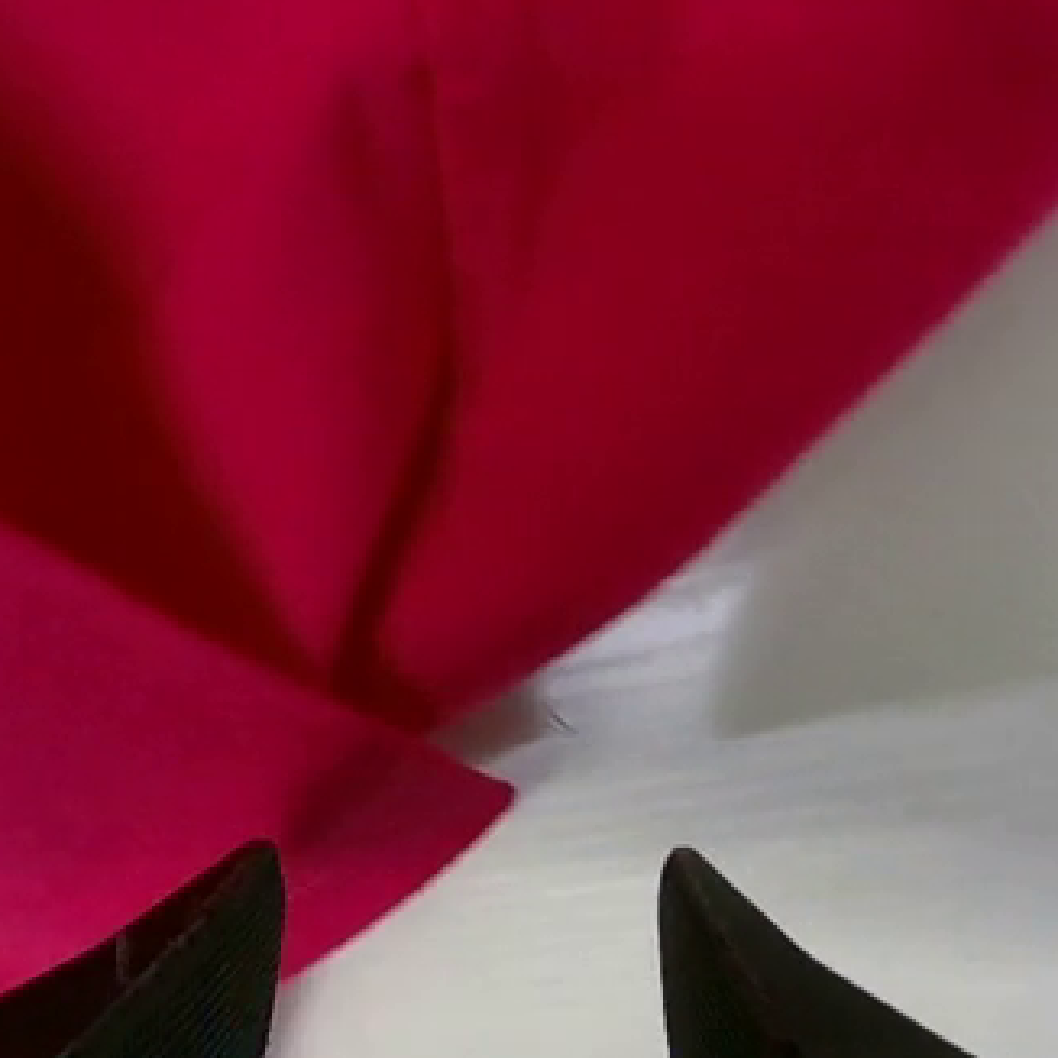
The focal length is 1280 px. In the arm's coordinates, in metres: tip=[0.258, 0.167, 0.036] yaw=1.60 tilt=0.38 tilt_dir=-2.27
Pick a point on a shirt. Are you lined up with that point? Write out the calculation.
Shirt: pixel (101, 428)
Where the gripper would land: (526, 752)
Gap right in the image ≈ -0.048 m
Gap up in the image ≈ 0.043 m
Image right, in the arm's axes = (cos(yaw), sin(yaw)) = (cos(1.60), sin(1.60)) = (-0.029, 1.000)
Image up, in the arm's axes = (-sin(yaw), cos(yaw)) = (-1.000, -0.029)
Move = gap right × image right + gap up × image up = -0.048 × (-0.029, 1.000) + 0.043 × (-1.000, -0.029) = (-0.042, -0.049) m
Goal = tip + move = (0.258, 0.167) + (-0.042, -0.049) = (0.216, 0.118) m
Distance to move = √((-0.042)² + (-0.049)²) = 0.065 m
Lined up (within 0.02 m)? 0.065 ≥ 0.02, so no
